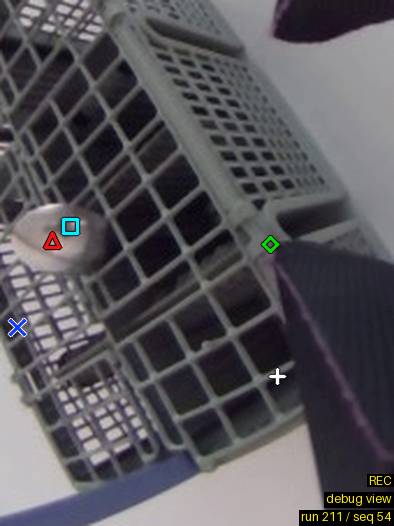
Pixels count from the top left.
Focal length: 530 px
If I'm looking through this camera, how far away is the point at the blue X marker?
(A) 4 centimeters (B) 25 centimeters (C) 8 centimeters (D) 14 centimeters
B
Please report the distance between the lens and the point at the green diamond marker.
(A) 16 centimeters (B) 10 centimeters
A
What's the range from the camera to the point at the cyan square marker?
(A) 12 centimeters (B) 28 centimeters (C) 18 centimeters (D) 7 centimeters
C
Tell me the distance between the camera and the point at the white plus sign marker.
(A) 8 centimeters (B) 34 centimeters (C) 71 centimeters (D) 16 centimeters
D
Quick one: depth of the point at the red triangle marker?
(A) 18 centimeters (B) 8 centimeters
A
